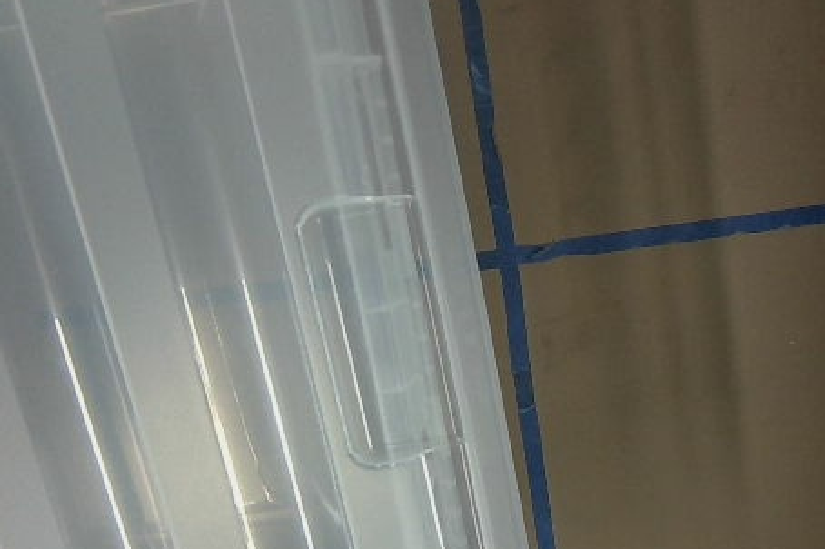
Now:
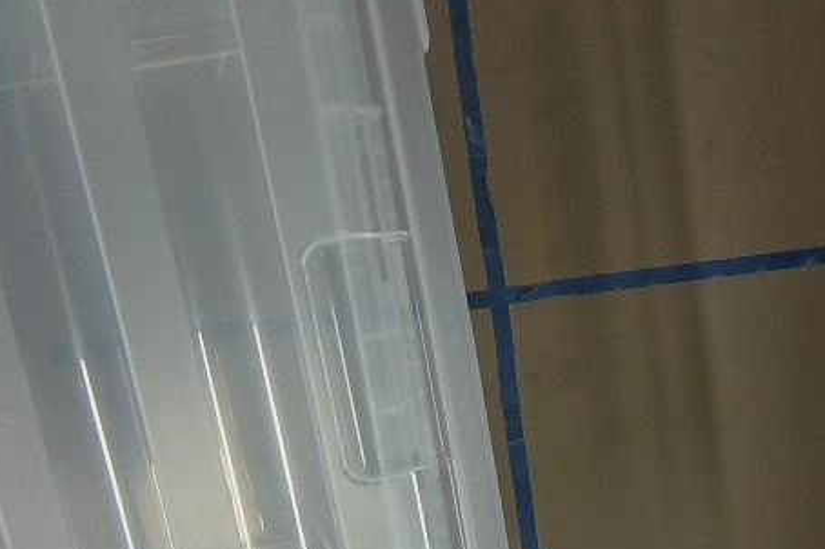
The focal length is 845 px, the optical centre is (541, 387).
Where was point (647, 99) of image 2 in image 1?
[666, 40]
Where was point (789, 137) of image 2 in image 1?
[818, 81]
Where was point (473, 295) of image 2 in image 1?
[481, 255]
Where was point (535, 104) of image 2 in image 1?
[544, 47]
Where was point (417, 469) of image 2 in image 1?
[426, 452]
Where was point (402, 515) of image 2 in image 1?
[411, 498]
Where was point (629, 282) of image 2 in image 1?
[646, 240]
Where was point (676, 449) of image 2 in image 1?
[695, 416]
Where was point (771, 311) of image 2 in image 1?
[796, 270]
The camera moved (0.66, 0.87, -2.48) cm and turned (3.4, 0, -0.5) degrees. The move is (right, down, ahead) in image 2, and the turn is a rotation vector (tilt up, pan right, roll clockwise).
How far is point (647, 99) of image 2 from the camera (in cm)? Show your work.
Match in image 1: (666, 40)
Lens distortion: small
Corrected for the turn = (666, 40) rotated by (-3.4, 0, 0.5) degrees = (666, 98)
Parallax in x = 666 - 647 = 19 px
Pixels from centre = 666 - 541 = 125 px
Depth = (focal length * move right - pixels from centre * move ahead) / parallax = (845 * 0.66 - 125 * (-2.48)) / 19 = (557.7 - (-310)) / 19 = 867.7 / 19 = 45.7 cm
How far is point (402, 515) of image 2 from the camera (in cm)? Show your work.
Match in image 1: (411, 498)
Lens distortion: small
Corrected for the turn = (411, 498) rotated by (-3.4, 0, 0.5) degrees = (409, 548)
Parallax in y = 548 - 515 = 33 px
Pixels from centre = 548 - 387 = 161 px
Depth = (focal length * move down - pixels from centre * move ahead) / parallax = (845 * 0.87 - 161 * (-2.48)) / 33 = (735.15 - (-399.28)) / 33 = 1134.43 / 33 = 34.4 cm
